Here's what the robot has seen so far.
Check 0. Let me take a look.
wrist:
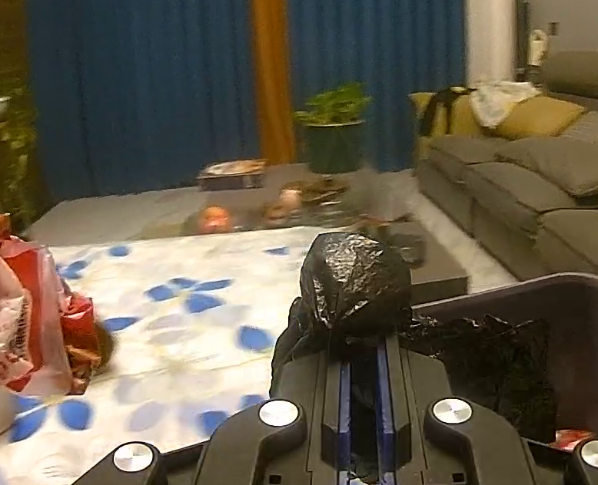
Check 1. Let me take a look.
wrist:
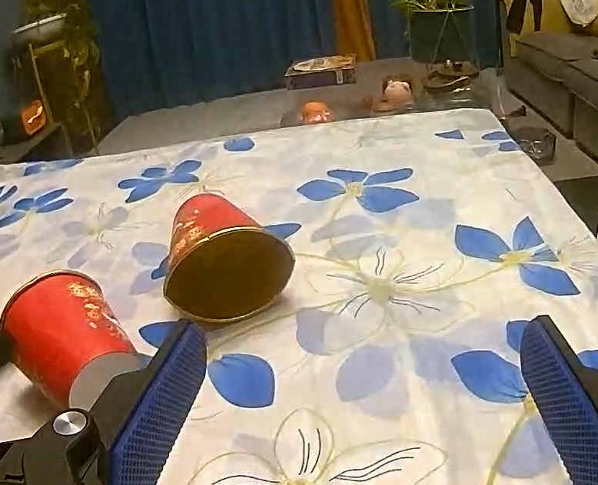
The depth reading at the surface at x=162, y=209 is forty-five centimetres.
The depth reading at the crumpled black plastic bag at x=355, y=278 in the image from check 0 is eleven centimetres.
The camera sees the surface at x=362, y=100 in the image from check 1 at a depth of one hundred thirty-four centimetres.
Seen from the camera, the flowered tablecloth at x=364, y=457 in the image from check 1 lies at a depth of twenty centimetres.
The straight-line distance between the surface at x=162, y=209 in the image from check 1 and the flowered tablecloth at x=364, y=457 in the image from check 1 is thirty-two centimetres.
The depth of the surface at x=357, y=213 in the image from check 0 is one hundred six centimetres.
